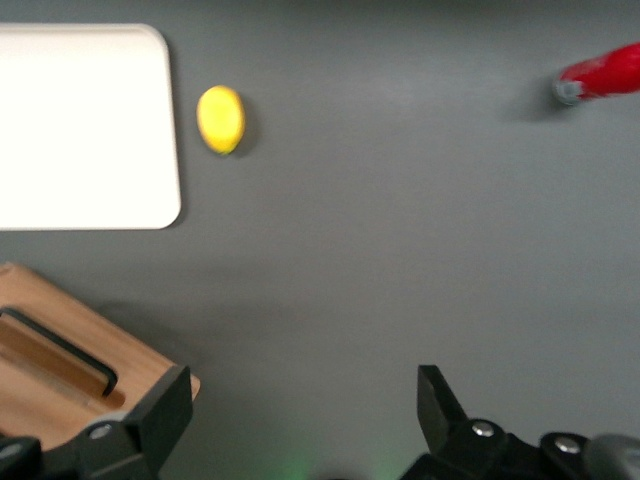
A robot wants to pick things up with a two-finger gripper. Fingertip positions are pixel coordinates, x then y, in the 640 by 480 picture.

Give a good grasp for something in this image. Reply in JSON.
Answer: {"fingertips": [[197, 121], [252, 122]]}

